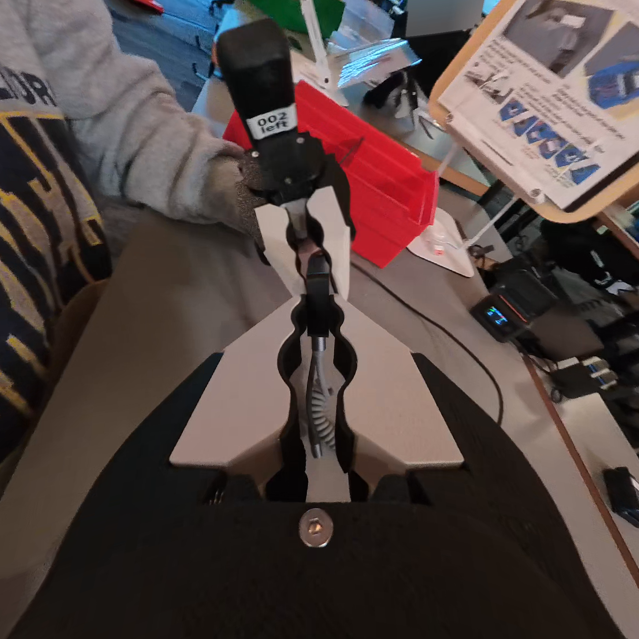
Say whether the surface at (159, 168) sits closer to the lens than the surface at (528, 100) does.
yep

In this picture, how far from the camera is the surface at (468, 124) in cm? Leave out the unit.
50.0

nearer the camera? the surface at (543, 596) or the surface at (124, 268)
surface at (543, 596)

